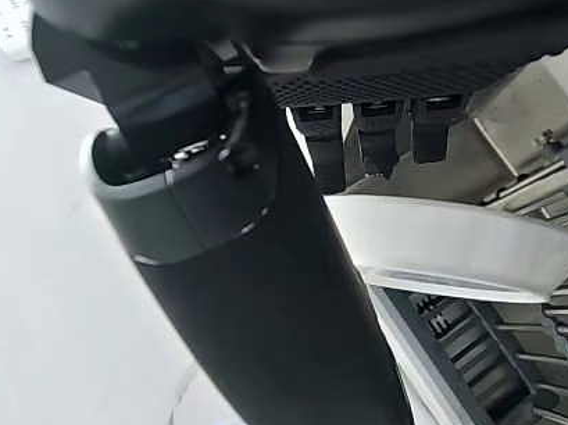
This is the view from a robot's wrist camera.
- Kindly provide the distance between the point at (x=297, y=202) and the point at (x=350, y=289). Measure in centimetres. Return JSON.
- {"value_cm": 1.7}
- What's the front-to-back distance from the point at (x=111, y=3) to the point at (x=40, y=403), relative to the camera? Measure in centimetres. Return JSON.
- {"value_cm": 44.9}
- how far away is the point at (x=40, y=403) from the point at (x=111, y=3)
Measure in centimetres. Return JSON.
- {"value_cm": 56.7}
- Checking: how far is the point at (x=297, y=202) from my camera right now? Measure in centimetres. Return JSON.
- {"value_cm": 6.1}
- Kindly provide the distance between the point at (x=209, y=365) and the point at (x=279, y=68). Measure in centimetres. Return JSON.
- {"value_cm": 4.7}
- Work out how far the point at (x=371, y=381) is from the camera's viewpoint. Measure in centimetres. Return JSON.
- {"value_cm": 6.9}
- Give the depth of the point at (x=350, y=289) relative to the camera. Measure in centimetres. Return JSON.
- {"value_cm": 6.7}
